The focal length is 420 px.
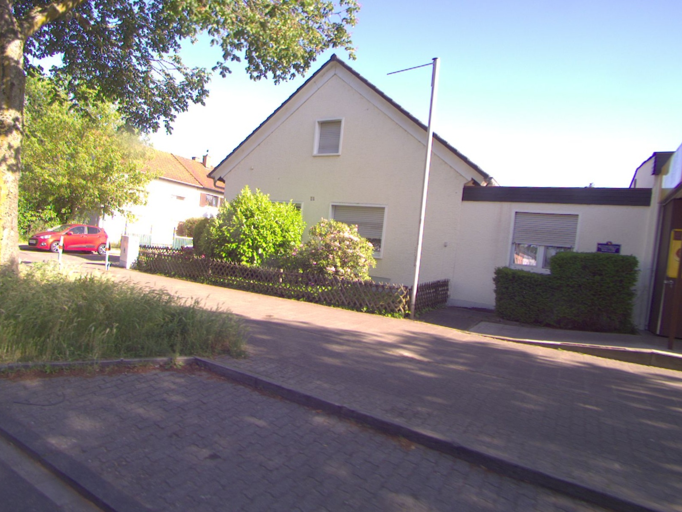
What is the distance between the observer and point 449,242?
11439 mm

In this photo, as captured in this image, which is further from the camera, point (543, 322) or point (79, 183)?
point (79, 183)

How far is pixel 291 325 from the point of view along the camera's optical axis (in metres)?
7.16

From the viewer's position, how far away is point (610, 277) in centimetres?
840

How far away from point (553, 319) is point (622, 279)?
55.7 inches

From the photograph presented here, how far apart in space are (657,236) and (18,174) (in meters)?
12.1

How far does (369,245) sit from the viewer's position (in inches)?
430

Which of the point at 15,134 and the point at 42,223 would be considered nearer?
the point at 15,134

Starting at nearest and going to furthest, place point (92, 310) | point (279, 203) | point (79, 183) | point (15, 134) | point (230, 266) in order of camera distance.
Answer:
point (92, 310), point (15, 134), point (230, 266), point (279, 203), point (79, 183)

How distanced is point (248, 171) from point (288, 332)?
31.2 feet

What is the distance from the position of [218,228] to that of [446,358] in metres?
7.89

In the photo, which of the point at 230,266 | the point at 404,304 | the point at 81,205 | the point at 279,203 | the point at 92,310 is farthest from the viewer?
the point at 81,205

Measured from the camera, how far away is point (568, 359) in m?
6.72

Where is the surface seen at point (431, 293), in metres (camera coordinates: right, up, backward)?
(2.11, -0.86, -10.02)

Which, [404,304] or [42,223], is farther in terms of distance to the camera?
[42,223]

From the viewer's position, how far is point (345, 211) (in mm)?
13058

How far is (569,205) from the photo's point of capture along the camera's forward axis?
10.2 meters

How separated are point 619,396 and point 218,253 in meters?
9.57

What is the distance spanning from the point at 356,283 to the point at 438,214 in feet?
11.5

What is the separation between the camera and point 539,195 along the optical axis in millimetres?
10455

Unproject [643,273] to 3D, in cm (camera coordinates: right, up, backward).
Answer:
(648, -36, -941)

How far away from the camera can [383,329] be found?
7707mm

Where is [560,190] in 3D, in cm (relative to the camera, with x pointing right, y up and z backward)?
(514, 147, -1023)
